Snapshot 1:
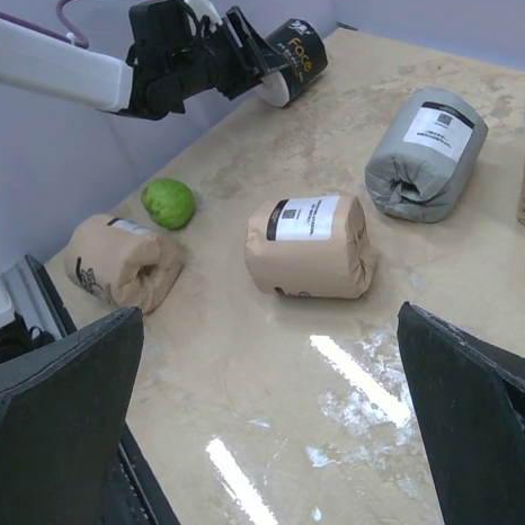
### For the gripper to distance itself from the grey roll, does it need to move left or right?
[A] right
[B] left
[B]

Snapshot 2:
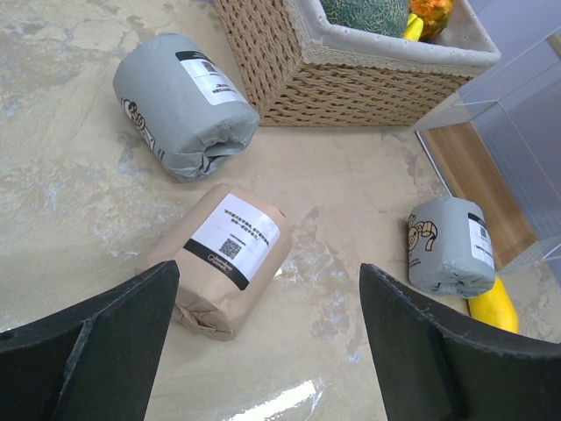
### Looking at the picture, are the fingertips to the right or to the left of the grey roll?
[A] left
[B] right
[B]

